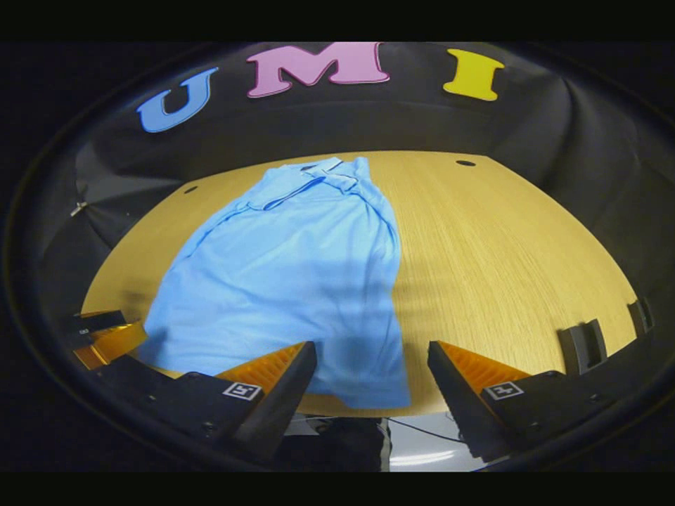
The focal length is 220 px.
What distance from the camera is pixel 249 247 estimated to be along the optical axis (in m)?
0.305

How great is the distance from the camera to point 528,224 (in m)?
0.249

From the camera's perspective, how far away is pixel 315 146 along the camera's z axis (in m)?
0.619

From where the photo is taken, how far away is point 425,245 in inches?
9.91

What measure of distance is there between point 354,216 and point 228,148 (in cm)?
65.5

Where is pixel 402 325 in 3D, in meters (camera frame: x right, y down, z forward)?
(0.058, 0.075, 0.178)

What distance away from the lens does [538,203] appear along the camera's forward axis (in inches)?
11.58

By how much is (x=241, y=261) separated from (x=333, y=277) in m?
0.144

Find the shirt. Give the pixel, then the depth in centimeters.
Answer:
(299, 267), 25.1 centimeters

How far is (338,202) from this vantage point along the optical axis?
1.181 feet

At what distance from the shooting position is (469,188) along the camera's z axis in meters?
0.354

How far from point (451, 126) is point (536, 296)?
0.625 metres

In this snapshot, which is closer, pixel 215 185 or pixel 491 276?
pixel 491 276

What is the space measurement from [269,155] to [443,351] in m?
0.787

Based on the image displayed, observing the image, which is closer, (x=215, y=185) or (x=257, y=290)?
(x=257, y=290)

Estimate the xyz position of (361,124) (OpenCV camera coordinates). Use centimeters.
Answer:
(5.2, -45.5, 52.9)

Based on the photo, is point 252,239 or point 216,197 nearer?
point 252,239

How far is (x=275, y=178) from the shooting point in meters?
0.506
